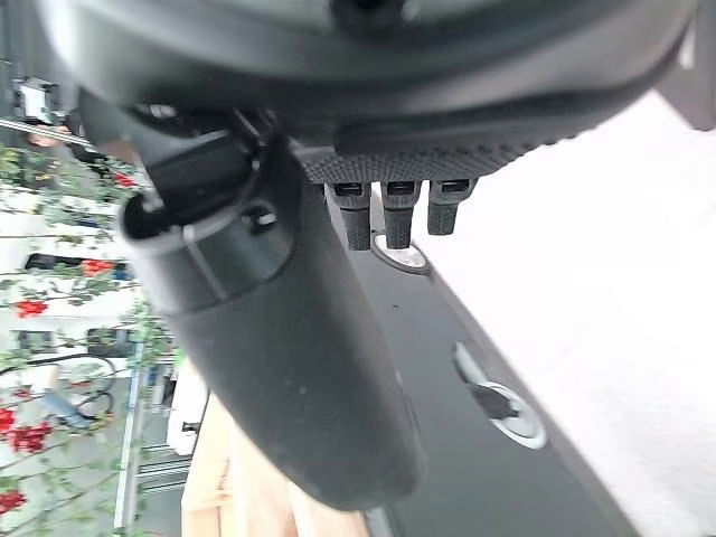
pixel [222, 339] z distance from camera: 6 centimeters.
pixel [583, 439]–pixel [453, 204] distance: 63 centimeters.
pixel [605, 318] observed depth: 57 centimeters.
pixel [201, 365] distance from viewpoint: 7 centimeters.
